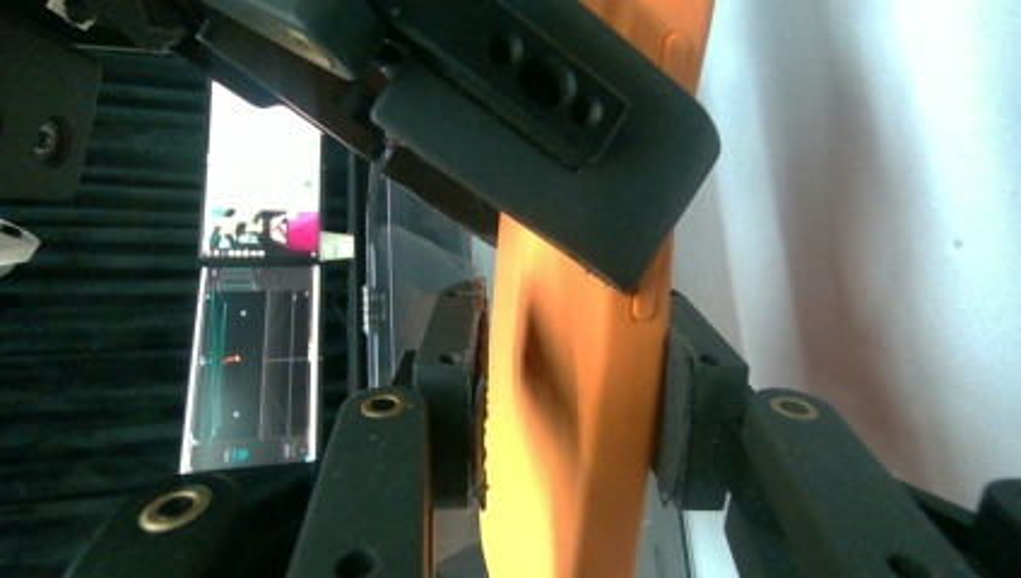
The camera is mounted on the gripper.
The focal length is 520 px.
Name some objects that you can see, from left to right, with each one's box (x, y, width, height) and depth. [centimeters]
black curtain: [0, 51, 347, 525]; 190.9 cm
computer monitor: [181, 267, 139, 205]; 165.6 cm
computer monitor: [200, 84, 120, 181]; 170.7 cm

